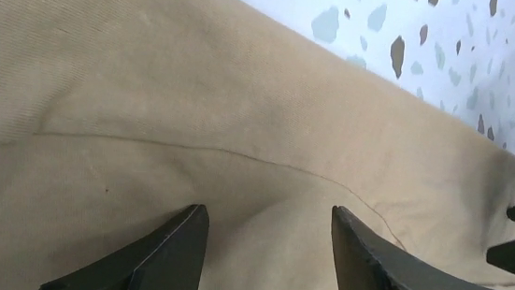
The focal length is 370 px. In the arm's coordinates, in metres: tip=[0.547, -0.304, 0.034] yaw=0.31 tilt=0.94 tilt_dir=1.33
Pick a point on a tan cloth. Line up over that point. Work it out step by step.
Tan cloth: at (143, 96)
Where the gripper would land: (249, 205)
Error right in the image ≈ -0.046 m
Error up in the image ≈ 0.044 m
Image right, in the arm's axes = (cos(yaw), sin(yaw)) = (cos(0.31), sin(0.31)) = (0.952, 0.305)
Image up, in the arm's axes = (-sin(yaw), cos(yaw)) = (-0.305, 0.952)
Move = error right × image right + error up × image up = -0.046 × (0.952, 0.305) + 0.044 × (-0.305, 0.952) = (-0.057, 0.028) m
Goal = tip + move = (0.547, -0.304) + (-0.057, 0.028) = (0.490, -0.276) m
Length of the move = √((-0.057)² + 0.028²) = 0.064 m
Lined up already (within 0.02 m)? 0.064 ≥ 0.02, so no
